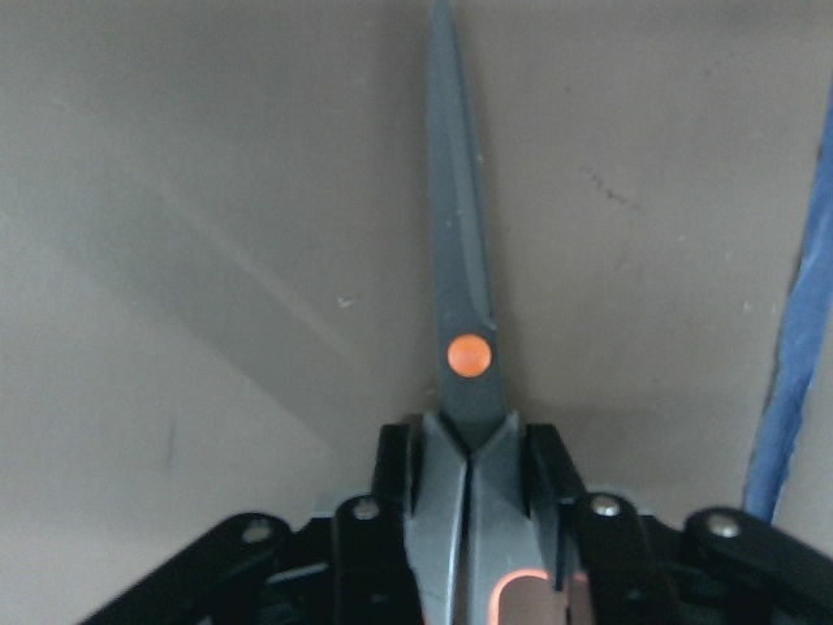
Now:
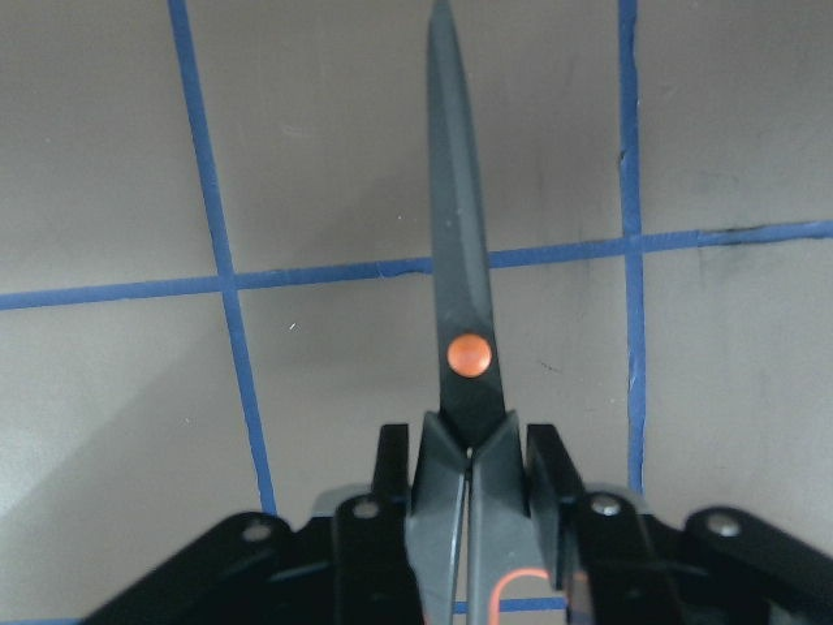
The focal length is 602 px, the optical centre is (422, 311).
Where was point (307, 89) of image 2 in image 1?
out of view
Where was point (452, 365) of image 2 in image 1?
moved
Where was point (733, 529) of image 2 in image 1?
on the gripper
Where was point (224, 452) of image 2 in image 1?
out of view
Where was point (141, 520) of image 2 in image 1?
out of view
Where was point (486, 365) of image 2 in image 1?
moved
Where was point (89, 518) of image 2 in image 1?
out of view
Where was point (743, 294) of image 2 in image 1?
out of view
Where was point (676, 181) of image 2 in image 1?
out of view
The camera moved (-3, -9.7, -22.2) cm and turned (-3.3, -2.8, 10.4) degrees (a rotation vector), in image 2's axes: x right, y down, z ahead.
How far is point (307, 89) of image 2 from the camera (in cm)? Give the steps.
Match in image 1: out of view, so can't triangulate
Depth by eye: about 33.2 cm
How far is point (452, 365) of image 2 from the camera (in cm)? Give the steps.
Match in image 1: it moved, so can't triangulate
Depth by eye: about 14.1 cm
